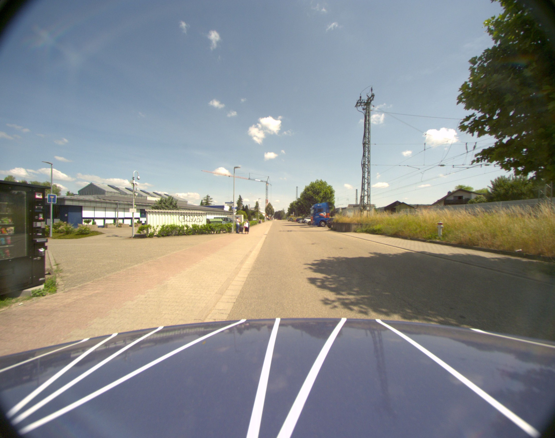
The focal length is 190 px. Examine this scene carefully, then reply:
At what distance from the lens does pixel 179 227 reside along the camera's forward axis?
637 inches

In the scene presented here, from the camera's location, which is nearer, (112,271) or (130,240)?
(112,271)

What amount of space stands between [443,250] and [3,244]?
14.0 metres

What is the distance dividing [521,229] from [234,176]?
60.1 ft

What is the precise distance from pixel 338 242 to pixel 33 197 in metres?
13.1

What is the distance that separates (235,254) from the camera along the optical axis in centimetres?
867

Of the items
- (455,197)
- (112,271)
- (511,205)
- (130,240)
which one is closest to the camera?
(112,271)

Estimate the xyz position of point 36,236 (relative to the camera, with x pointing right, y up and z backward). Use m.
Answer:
(-4.53, -0.29, -3.65)

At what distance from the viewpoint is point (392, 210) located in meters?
71.7

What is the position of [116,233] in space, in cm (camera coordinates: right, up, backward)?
(-1589, -120, -1907)

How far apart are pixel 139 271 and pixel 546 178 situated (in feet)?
38.3

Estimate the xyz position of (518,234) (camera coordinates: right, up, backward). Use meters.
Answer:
(8.83, -0.50, -7.17)

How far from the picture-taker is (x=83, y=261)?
6.96m

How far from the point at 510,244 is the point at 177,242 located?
1647 centimetres

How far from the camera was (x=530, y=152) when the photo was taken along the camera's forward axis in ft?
15.6

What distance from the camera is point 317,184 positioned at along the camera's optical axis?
3895 cm

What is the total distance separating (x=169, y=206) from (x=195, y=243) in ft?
59.5

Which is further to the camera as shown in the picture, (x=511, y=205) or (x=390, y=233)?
(x=511, y=205)

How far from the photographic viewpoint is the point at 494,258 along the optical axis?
748cm

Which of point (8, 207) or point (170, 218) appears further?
point (170, 218)

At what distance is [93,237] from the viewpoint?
17.0m

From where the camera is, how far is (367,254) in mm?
8822

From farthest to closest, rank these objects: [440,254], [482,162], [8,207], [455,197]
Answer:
[455,197] → [440,254] → [482,162] → [8,207]
